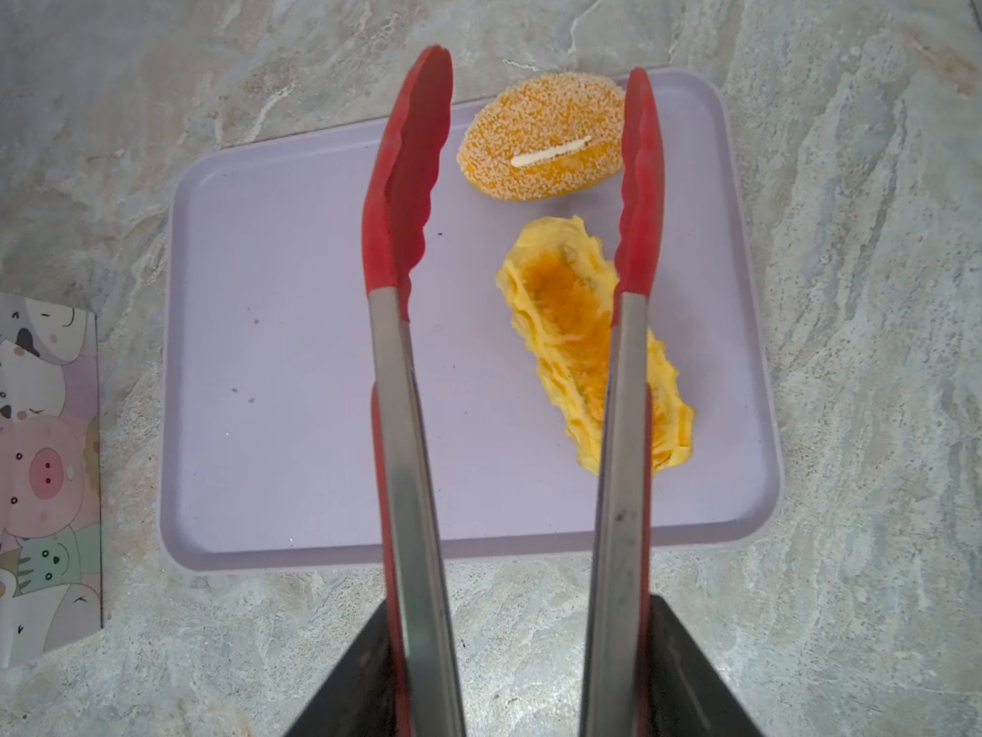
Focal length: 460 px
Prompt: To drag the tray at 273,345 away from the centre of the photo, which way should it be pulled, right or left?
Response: left

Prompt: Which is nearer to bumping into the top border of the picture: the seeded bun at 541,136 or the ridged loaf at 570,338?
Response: the seeded bun

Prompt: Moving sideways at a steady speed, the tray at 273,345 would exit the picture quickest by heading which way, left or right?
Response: left

